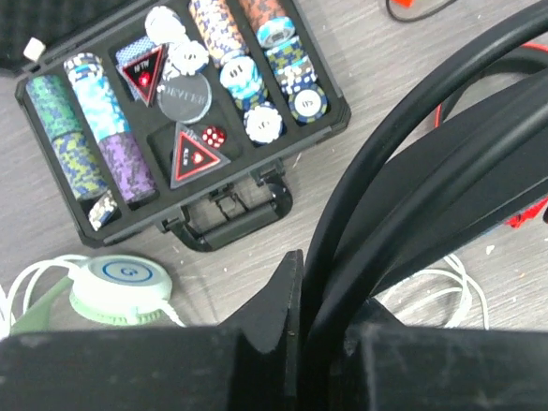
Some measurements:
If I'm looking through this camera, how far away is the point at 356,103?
Around 45.9 cm.

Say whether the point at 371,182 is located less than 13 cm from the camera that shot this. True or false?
true

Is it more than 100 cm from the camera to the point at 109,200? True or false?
false

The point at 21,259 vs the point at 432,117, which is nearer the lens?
I'd say the point at 432,117.

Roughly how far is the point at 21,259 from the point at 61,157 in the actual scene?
About 18.4 cm.

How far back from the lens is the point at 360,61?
Looks like 45.7 cm.

